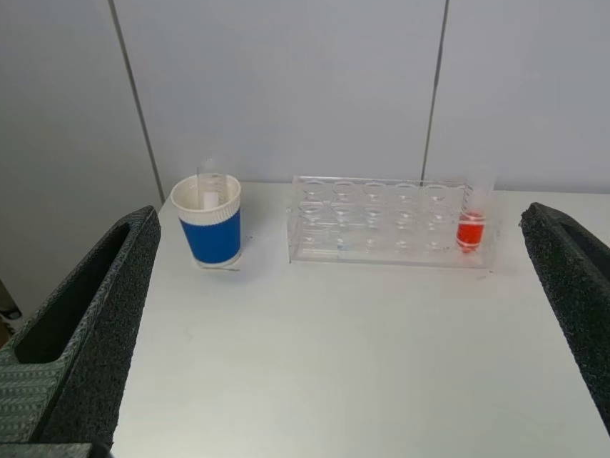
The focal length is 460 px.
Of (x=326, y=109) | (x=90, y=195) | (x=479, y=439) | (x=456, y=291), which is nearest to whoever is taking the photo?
(x=479, y=439)

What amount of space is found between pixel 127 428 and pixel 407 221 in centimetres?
39.8

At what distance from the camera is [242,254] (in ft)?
1.924

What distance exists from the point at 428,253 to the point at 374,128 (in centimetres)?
19.5

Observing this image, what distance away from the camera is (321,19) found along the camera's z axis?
55.7 cm

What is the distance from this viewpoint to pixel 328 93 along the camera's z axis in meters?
0.616

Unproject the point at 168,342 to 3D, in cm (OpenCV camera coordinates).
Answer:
(-14.3, 11.8, 48.0)

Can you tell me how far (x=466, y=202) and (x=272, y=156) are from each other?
28.7cm

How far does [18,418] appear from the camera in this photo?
0.065m

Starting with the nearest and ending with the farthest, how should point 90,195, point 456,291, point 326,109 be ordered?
point 456,291 → point 326,109 → point 90,195

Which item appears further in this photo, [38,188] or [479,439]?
[38,188]

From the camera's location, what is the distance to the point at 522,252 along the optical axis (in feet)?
1.868

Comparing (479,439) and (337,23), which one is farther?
(337,23)

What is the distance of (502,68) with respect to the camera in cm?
57.3

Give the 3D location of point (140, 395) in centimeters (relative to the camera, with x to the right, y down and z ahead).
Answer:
(-15.4, 15.7, 43.2)

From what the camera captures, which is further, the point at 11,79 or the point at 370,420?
the point at 11,79

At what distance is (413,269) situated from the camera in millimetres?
553

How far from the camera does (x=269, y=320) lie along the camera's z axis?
1.638ft

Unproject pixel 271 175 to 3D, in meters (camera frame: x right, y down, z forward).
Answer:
(-0.051, -0.082, 0.711)

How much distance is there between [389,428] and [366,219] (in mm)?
280

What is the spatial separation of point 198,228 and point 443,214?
0.312 metres

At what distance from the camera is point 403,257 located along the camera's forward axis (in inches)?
22.17

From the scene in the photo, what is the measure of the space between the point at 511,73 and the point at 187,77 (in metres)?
0.422
